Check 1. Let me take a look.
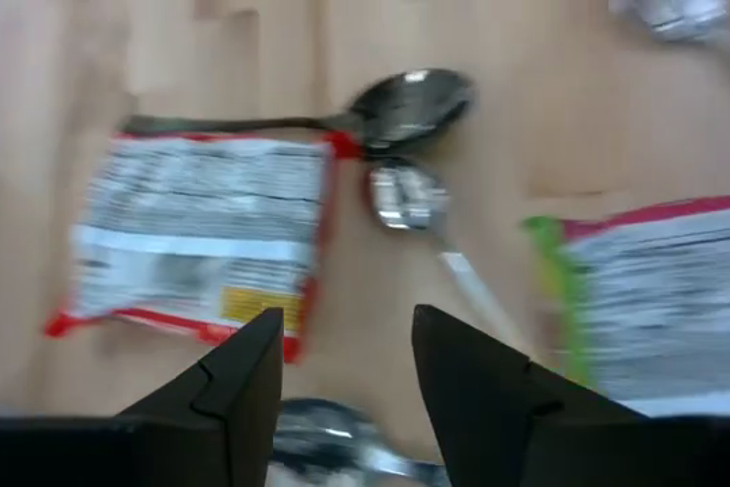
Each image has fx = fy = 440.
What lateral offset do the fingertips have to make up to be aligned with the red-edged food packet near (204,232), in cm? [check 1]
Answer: Lining my fingers up with the red-edged food packet near (204,232) takes a sideways move of 5.8 cm to the left.
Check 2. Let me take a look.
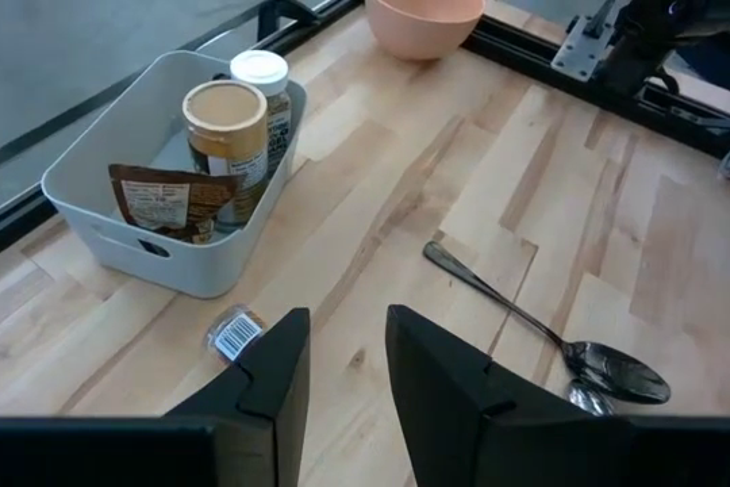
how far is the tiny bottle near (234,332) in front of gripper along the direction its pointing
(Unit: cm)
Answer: The approach depth from the fingertips to the tiny bottle near (234,332) is about 15.2 cm.
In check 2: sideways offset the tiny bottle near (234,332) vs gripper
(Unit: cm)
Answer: The lateral shift required before the jaws line up with the tiny bottle near (234,332) is 5.9 cm to the left.
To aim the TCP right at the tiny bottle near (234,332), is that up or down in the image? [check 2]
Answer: As shown by the wrist cam, the gripper reaches the tiny bottle near (234,332) in aim by moving down.
